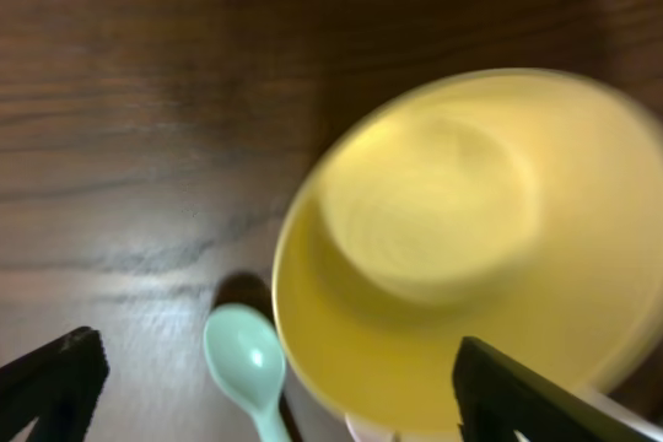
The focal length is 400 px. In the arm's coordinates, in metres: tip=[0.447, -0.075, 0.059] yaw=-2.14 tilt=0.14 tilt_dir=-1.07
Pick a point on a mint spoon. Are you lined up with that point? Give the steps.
Mint spoon: pixel (247, 357)
Spot straight below the gripper: (263, 255)
Gap right in the picture ≈ -0.006 m
Gap up in the picture ≈ -0.044 m
Picture right, in the arm's axes = (cos(yaw), sin(yaw)) = (cos(-2.14), sin(-2.14)) = (-0.539, -0.842)
Picture up, in the arm's axes = (-sin(yaw), cos(yaw)) = (0.842, -0.539)
Move = gap right × picture right + gap up × picture up = -0.006 × (-0.539, -0.842) + (-0.044) × (0.842, -0.539) = (-0.034, 0.029) m
Target = tip + move = (0.447, -0.075) + (-0.034, 0.029) = (0.413, -0.046) m
Distance to move = √((-0.034)² + 0.029²) = 0.045 m
Lined up (within 0.02 m)? 0.045 ≥ 0.02, so no
